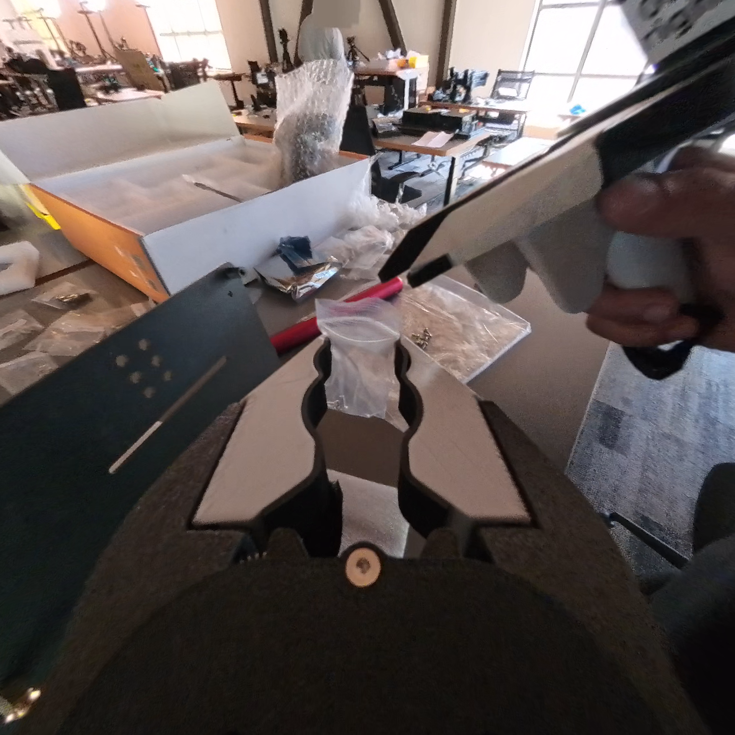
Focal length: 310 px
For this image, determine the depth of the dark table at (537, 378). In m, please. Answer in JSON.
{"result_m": 0.264}
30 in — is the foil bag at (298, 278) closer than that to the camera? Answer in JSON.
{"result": true}
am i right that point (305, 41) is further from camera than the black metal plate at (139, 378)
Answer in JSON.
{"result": true}
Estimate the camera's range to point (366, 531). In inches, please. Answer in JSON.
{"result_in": 7.2}
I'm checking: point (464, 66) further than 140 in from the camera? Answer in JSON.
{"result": true}
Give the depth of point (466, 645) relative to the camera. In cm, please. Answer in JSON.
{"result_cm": 4.3}
